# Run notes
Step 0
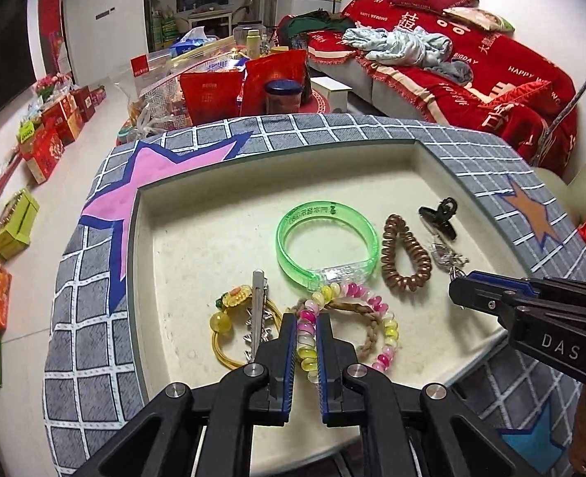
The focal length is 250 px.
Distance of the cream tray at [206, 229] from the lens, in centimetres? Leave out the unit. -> 19.8
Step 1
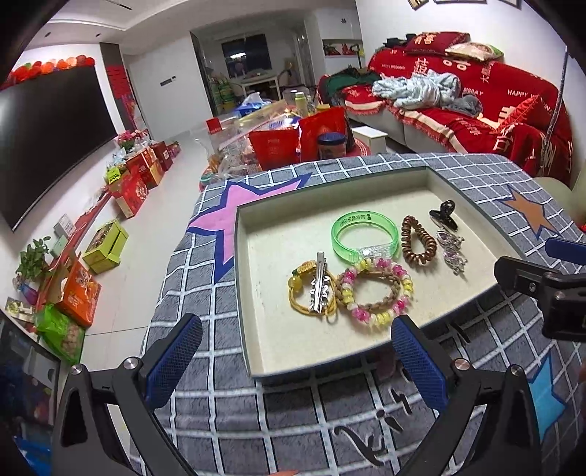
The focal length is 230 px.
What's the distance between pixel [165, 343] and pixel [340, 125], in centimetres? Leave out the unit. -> 83.5
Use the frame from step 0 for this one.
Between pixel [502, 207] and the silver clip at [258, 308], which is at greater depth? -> pixel [502, 207]
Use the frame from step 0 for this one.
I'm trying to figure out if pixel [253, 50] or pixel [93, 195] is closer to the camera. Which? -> pixel [93, 195]
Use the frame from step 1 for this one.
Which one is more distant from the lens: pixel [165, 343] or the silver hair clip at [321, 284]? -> silver hair clip at [321, 284]
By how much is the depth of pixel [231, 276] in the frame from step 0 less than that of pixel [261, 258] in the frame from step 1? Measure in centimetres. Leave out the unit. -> 8.2
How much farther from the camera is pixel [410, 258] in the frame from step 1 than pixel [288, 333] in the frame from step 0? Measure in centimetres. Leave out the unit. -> 10.6
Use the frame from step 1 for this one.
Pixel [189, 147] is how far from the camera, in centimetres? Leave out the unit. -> 288.0
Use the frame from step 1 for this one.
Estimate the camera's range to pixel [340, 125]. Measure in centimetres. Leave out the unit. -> 71.7
